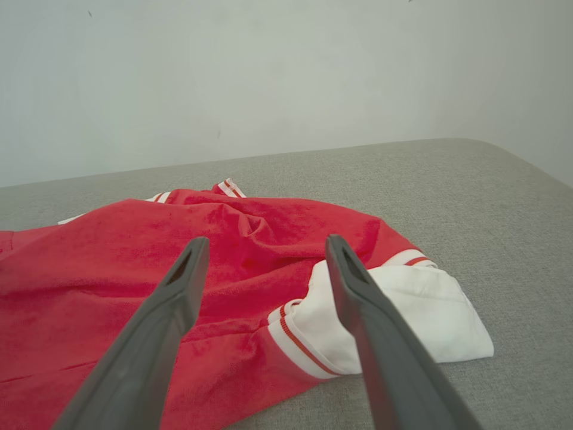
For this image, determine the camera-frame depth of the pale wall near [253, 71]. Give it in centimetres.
It's roughly 57.3 centimetres from the lens.
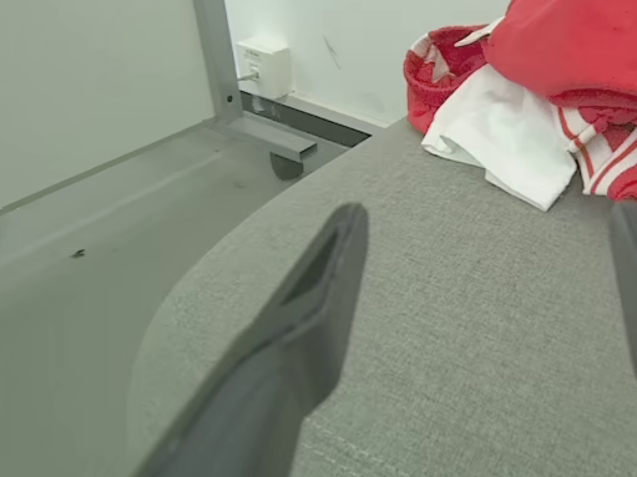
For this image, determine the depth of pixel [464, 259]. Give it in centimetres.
It's roughly 30.4 centimetres from the lens.
